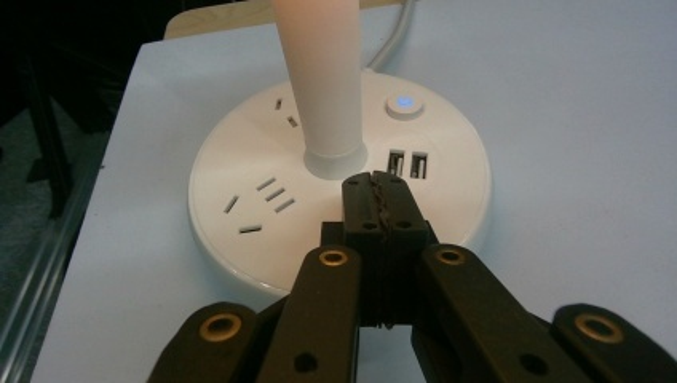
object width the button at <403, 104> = 1.5 centimetres.
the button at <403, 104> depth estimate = 15.0 centimetres.
